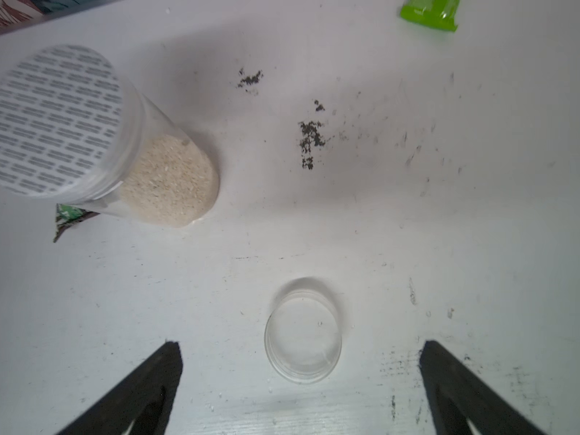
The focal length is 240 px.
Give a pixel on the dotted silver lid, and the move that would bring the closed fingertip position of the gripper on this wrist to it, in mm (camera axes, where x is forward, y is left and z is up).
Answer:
[50,119], offset (39, 132, 98)

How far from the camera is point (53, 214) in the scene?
27.2 centimetres

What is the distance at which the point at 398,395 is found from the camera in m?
0.20

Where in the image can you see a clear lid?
(303,331)

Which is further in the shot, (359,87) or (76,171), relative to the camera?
(359,87)

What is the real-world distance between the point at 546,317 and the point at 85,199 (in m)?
0.34

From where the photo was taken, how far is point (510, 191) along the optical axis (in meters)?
0.21

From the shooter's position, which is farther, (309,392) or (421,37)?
(421,37)

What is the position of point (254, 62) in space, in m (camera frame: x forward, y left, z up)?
(0.262, 0.038, 0.155)

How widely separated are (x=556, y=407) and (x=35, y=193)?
37.1cm

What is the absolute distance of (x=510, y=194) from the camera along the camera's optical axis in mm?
206

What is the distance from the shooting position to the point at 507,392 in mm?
187

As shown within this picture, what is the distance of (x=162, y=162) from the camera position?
16.3cm

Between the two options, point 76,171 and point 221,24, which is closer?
point 76,171

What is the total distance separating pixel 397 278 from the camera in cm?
21.1

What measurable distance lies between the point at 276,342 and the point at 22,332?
10.14 inches

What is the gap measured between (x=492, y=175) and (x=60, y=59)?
0.32 m

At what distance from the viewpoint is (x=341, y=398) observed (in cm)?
20.5

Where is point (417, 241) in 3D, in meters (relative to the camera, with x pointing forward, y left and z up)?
(0.212, -0.114, -0.020)
